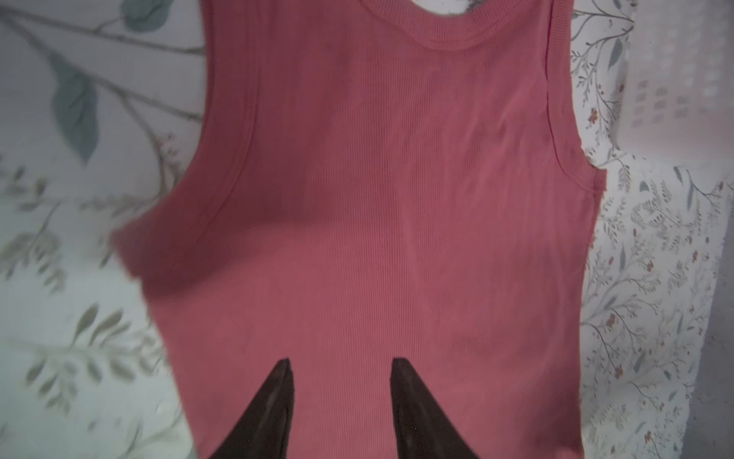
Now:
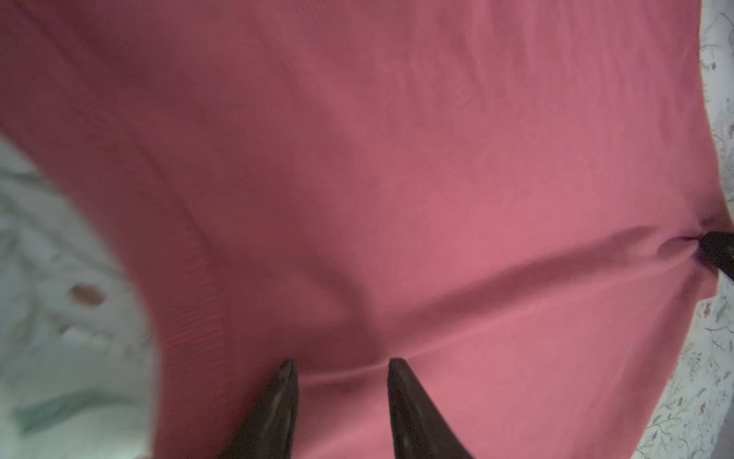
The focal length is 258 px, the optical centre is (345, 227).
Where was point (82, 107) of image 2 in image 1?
out of view
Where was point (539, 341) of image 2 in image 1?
out of view
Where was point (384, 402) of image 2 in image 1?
out of view
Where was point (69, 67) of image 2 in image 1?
out of view
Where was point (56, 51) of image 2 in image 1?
out of view
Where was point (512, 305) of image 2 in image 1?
out of view
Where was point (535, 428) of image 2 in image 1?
out of view
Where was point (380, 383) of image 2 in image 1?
out of view
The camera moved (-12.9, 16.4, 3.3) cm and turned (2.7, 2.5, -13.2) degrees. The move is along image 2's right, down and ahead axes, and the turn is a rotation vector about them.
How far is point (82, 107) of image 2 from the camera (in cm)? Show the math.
Same point in image 1: out of view, so can't triangulate
Estimated depth ≈ 6.9 cm
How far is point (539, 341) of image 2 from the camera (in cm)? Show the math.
Same point in image 1: out of view, so can't triangulate
Estimated depth ≈ 14.5 cm
